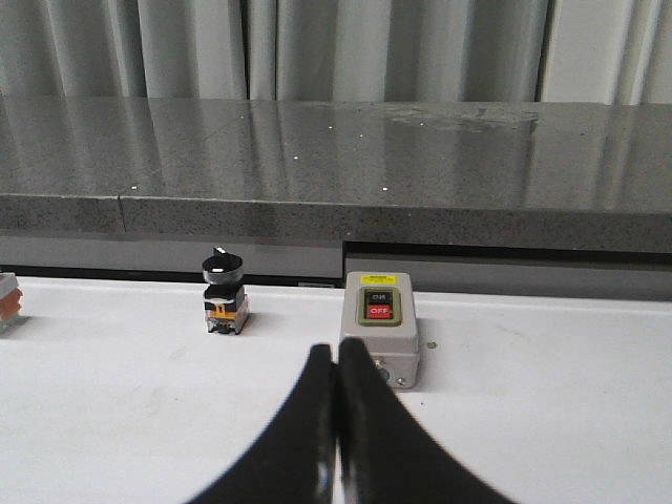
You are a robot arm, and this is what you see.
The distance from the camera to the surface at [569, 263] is 50 centimetres.
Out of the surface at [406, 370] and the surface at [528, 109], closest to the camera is the surface at [406, 370].
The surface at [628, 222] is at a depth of 47 centimetres.
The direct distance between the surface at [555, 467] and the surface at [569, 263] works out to 23 centimetres.
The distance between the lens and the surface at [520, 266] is 51 centimetres.
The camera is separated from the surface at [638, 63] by 96 centimetres.
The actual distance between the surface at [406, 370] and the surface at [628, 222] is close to 25 centimetres.
